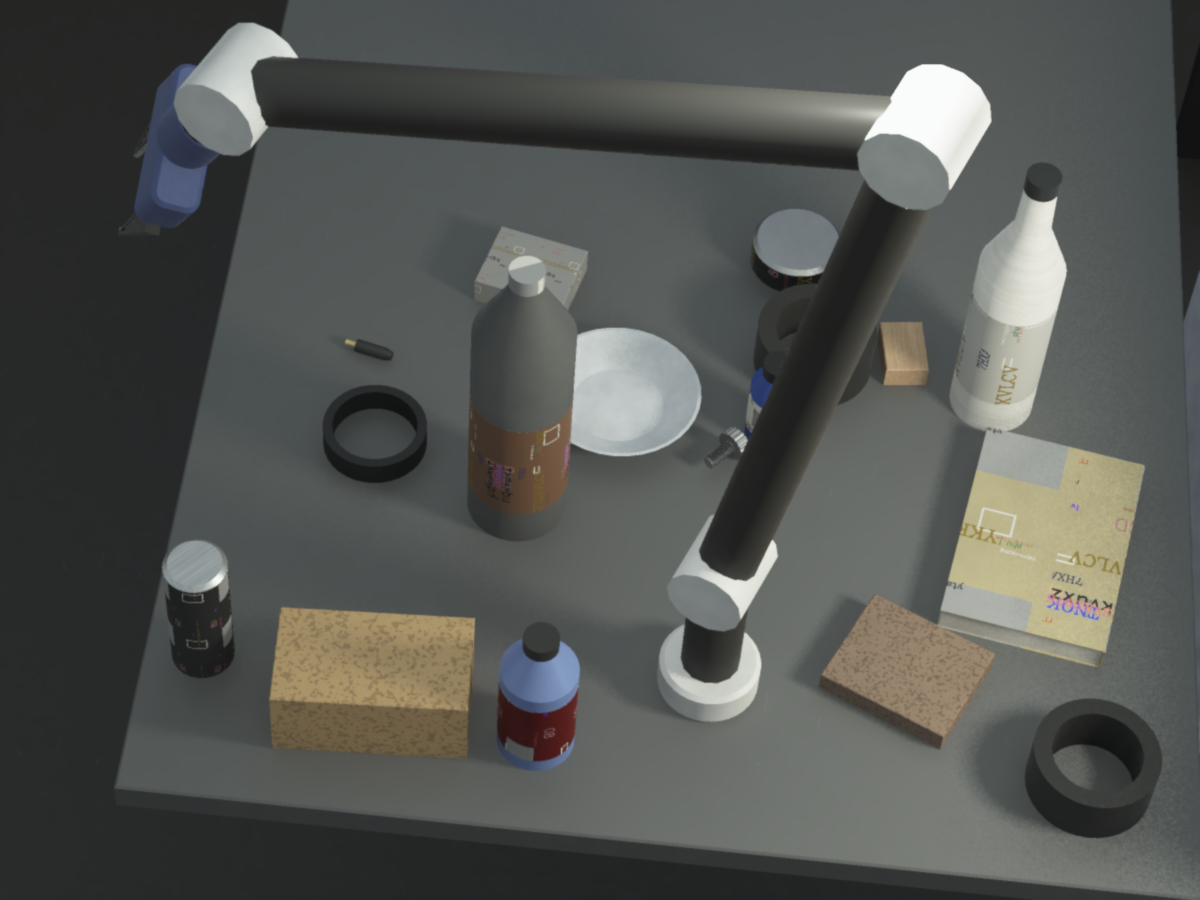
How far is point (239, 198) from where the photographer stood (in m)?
4.003

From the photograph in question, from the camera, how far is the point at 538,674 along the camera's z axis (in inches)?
95.71

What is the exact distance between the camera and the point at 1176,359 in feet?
9.284

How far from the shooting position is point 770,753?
100.09 inches

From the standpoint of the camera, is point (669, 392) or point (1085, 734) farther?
point (669, 392)

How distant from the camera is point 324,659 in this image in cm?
248.9

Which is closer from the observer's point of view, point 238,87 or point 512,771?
point 238,87

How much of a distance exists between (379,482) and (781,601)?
372 mm

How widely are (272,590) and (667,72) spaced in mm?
733

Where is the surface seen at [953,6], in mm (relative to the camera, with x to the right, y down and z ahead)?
(362, -454, 3106)

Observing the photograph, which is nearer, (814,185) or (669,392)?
(669,392)

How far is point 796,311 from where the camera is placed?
2.802m

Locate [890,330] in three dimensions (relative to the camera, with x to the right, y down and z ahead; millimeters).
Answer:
(268, -110, 2804)

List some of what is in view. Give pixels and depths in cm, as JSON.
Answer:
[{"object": "block", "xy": [902, 353], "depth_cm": 278.7}]

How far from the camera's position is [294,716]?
2481 millimetres

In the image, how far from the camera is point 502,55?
9.944 feet

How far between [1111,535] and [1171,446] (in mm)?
144

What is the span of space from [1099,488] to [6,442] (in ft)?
5.142
